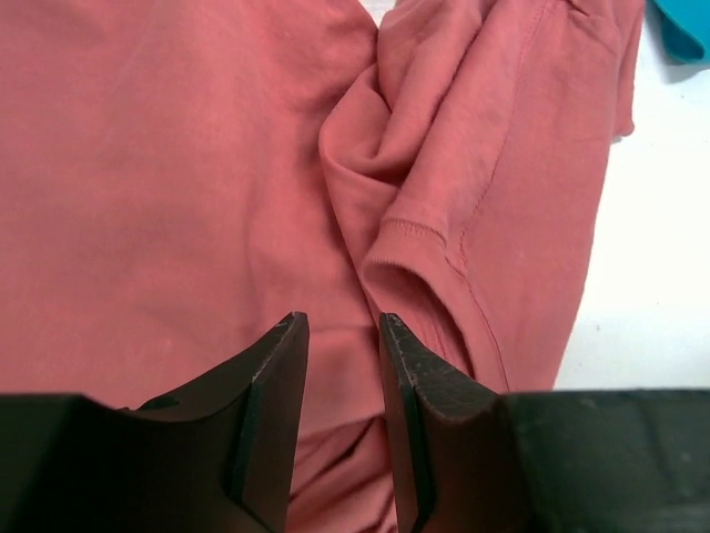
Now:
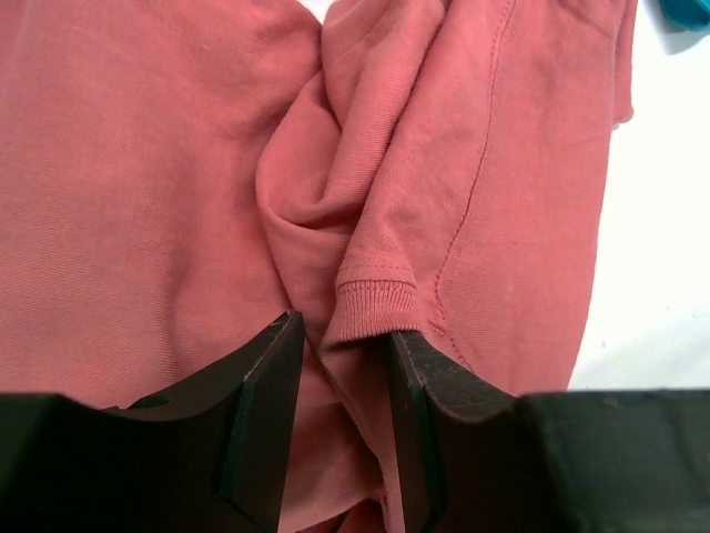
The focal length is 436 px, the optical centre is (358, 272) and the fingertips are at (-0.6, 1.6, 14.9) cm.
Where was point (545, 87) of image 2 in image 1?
[560, 90]
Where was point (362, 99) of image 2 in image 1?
[413, 79]
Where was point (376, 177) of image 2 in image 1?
[425, 140]
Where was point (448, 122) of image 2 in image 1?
[484, 105]
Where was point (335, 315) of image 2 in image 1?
[379, 244]
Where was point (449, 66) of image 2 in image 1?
[486, 60]
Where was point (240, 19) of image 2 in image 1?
[316, 15]
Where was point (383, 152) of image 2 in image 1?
[429, 122]
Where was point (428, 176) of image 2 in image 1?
[467, 145]
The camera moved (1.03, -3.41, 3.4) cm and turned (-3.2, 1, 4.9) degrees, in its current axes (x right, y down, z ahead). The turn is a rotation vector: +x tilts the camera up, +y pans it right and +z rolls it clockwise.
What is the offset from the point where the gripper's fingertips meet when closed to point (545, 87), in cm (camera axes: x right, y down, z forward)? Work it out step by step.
Same point in image 1: (560, 90)
Lens distortion: small
With the camera's turn undone = (560, 90) rotated by (3.2, -1, -4.9) degrees = (538, 45)
Parallax in y = 45 − 87 = -42 px
Pixels from centre = 45 − 272 = -227 px
Depth = (focal length × move down − pixels from centre × move ahead) / parallax = (436 × (-3.41) − (-227) × 3.4) / (-42) = (-1486.76 − (-771.8)) / (-42) = -714.96 / (-42) = 17.0 cm
Right of the camera ≈ 7.4 cm
Down from the camera ≈ -7.4 cm
Offset = (right, down, depth) − fingertips = (7.4, -7.4, 17.0) − (-0.6, 1.6, 14.9) = (8.0, -9.0, 2.1) cm
Is that point where the fingertips would close? no
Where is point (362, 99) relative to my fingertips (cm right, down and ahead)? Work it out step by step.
Same point in image 1: (413, 79)
Lens distortion: small
With the camera's turn undone = (413, 79) rotated by (3.2, -1, -4.9) degrees = (389, 46)
Parallax in y = 46 − 99 = -53 px
Pixels from centre = 46 − 272 = -226 px
Depth = (focal length × move down − pixels from centre × move ahead) / parallax = (436 × (-3.41) − (-226) × 3.4) / (-53) = (-1486.76 − (-768.4)) / (-53) = -718.36 / (-53) = 13.6 cm
Right of the camera = (x − centre x) × depth / focal length = (362 − 358) × 13.6 / 436 = 0.1 cm
Down from the camera = (y − centre y) × depth / focal length = (99 − 272) × 13.6 / 436 = -5.4 cm
Offset = (right, down, depth) − fingertips = (0.1, -5.4, 13.6) − (-0.6, 1.6, 14.9) = (0.7, -7.0, -1.3) cm
Is that point where the fingertips would close? no
